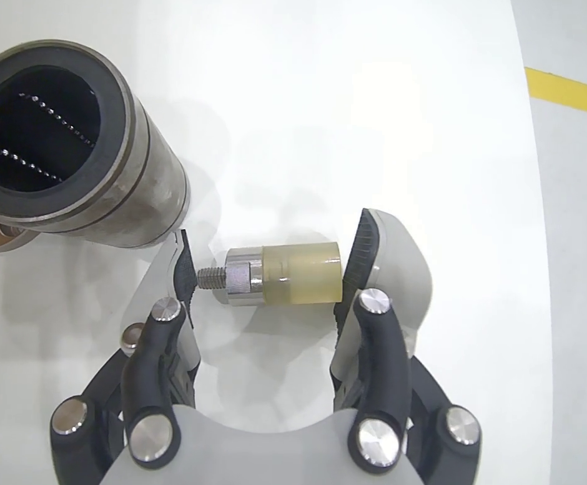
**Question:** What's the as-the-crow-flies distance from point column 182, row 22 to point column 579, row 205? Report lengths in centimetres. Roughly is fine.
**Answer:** Around 112 centimeters.

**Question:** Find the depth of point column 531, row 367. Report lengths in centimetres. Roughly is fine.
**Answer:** Approximately 16 centimeters.

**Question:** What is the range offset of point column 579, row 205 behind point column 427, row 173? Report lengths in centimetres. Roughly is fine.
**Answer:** Point column 579, row 205 is farther by 71 centimeters.

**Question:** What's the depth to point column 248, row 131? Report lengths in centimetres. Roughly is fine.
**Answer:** Roughly 15 centimeters.

